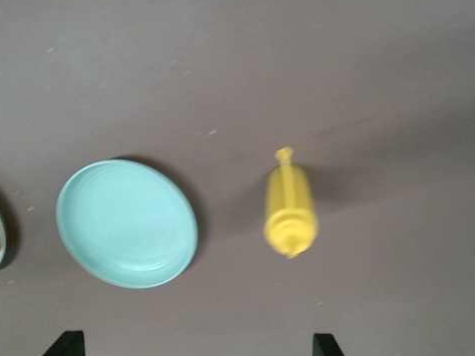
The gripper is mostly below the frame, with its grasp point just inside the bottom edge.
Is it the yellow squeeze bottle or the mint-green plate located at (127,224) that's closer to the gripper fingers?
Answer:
yellow squeeze bottle
